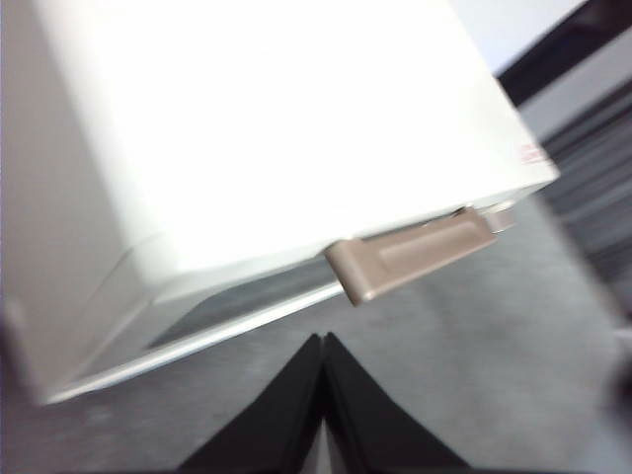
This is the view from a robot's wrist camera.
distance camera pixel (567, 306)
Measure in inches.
around 29.8 inches
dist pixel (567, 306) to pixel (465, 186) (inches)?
around 24.6 inches
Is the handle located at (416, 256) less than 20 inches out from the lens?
yes
